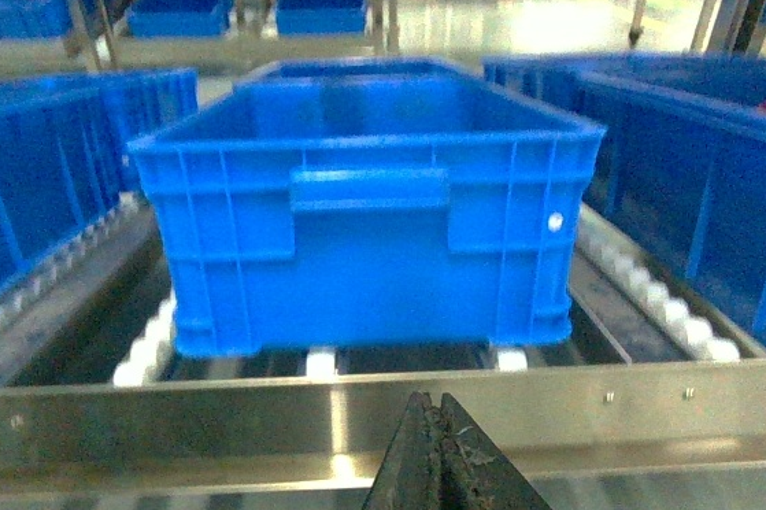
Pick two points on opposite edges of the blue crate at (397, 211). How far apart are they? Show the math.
Physical size: about 29.2 cm
Edges: (159, 221), (578, 205)
Size in pixels = sqrt((578 - 159)^2 + (221 - 205)^2) = 419 px
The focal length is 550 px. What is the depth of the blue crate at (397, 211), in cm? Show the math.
Depth = focal length * physical size / size in pixels = 550 * 29.2 / 419 = 38.3 cm
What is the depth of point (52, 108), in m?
0.64
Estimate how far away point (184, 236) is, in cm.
38.3
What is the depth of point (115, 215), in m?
0.81
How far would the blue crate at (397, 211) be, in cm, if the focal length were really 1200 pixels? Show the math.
Depth = focal length * physical size / size in pixels = 1200 * 29.2 / 419 = 83.6 cm
